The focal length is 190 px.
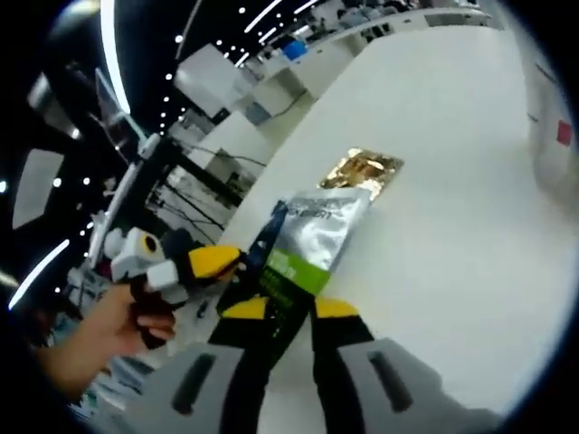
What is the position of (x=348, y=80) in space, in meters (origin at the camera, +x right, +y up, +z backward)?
(0.127, 0.294, -0.322)

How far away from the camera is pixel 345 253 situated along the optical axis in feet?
0.428

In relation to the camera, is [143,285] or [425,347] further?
[143,285]

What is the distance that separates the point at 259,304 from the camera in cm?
10.2

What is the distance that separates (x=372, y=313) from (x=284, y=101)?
141.85 inches

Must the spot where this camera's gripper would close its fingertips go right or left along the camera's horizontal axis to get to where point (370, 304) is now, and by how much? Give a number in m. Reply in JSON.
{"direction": "right", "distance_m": 0.037}

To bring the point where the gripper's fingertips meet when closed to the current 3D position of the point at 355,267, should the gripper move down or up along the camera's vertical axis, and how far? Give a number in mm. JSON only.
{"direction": "up", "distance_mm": 20}

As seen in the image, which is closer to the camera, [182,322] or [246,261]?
[246,261]

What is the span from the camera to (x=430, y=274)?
0.083 metres

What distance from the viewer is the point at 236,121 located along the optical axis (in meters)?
1.609

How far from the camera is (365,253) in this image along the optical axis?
0.396 ft

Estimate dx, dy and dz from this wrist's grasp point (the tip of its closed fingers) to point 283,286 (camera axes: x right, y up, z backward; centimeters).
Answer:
(-1.7, 0.2, -0.8)

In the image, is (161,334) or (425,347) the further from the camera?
(161,334)

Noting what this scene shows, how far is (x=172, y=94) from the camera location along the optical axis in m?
3.388

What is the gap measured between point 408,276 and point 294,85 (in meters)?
3.635

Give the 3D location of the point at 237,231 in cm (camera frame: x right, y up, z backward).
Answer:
(-7.1, -2.3, -24.7)

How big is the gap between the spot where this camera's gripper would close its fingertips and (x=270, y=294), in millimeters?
32

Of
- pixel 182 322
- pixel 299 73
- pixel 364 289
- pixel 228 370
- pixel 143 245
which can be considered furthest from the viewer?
pixel 299 73

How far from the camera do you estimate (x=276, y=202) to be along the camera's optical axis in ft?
0.718

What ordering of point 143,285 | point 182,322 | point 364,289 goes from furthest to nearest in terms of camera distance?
point 182,322 > point 143,285 > point 364,289

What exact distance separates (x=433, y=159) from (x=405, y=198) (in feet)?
0.150

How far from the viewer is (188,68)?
8.916 ft

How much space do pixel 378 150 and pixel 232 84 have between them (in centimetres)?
439.1

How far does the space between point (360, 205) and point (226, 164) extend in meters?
1.784

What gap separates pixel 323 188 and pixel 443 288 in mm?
139

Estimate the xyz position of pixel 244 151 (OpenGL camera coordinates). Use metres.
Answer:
(-0.441, 0.610, -1.717)

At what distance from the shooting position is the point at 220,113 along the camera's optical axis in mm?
3632
